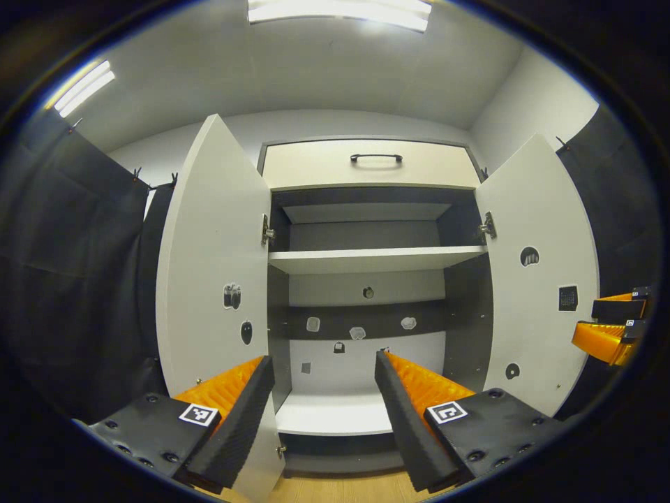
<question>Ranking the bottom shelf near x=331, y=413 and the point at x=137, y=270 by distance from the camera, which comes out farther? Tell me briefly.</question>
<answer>It would be the point at x=137, y=270.</answer>
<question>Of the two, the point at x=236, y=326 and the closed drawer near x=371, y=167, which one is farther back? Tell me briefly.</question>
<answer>The closed drawer near x=371, y=167 is further.</answer>
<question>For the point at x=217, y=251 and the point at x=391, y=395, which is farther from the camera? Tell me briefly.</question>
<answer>Probably the point at x=217, y=251.</answer>
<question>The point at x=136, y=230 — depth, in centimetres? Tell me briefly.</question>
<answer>Depth: 70.7 centimeters.</answer>
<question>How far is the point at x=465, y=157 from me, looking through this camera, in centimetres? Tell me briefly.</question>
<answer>Roughly 49.0 centimeters.</answer>
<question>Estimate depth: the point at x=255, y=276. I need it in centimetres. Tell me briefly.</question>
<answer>38.0 centimeters.</answer>
